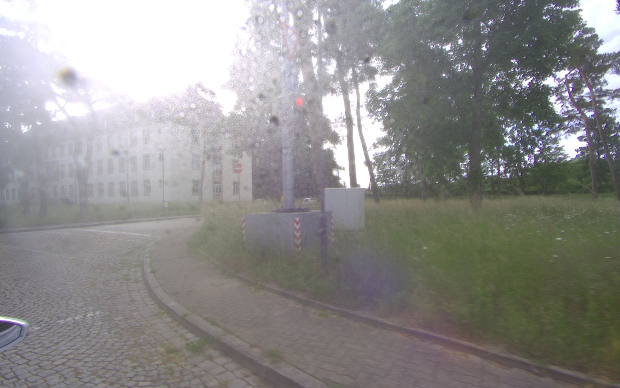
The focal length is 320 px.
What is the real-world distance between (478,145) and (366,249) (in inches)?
526

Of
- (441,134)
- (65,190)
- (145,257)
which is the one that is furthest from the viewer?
(65,190)

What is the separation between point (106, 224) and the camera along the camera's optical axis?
66.4ft

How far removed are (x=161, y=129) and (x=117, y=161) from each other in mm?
10946

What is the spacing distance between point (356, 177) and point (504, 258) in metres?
13.8

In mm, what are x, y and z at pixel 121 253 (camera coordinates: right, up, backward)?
(-5695, -1559, -9577)

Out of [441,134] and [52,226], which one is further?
[52,226]

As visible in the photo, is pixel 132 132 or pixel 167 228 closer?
pixel 167 228

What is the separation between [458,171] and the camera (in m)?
17.8

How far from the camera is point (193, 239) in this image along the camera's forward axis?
1024cm

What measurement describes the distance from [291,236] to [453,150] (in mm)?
14471

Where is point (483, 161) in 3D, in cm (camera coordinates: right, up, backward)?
(952, 201, -1744)

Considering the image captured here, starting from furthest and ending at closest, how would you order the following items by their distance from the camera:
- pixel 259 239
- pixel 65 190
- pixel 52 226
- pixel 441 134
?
pixel 65 190 > pixel 52 226 > pixel 441 134 > pixel 259 239

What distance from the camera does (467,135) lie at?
1546cm

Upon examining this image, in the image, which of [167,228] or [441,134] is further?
[167,228]

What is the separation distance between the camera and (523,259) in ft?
12.5

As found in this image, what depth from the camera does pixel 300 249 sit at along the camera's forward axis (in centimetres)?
561

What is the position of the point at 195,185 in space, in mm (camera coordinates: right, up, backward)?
(-16662, 2021, -46173)

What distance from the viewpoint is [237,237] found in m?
6.45

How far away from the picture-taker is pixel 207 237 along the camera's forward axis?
934 cm

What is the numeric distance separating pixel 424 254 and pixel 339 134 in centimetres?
567

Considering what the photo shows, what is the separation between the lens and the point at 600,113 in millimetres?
41499

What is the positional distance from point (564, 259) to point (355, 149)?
1479 cm
